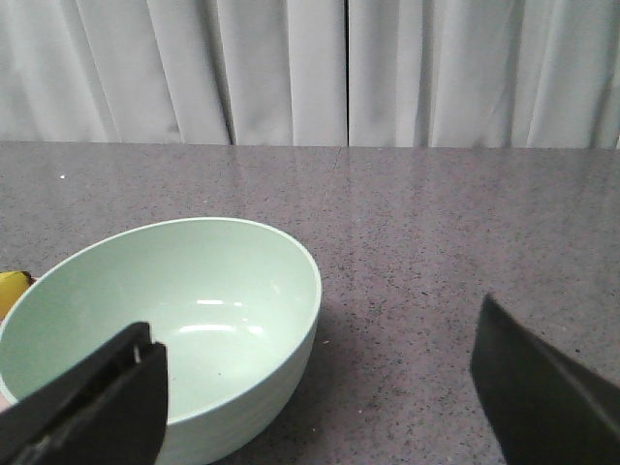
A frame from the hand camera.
Would the banana at (x=22, y=278) be in the half of this photo touching the neighbouring image if the neighbour went on the left?
Answer: Yes.
After mirroring the image top-to-bottom, on which side of the gripper, left or right, would the banana at (x=22, y=278) sit?
Answer: Left.
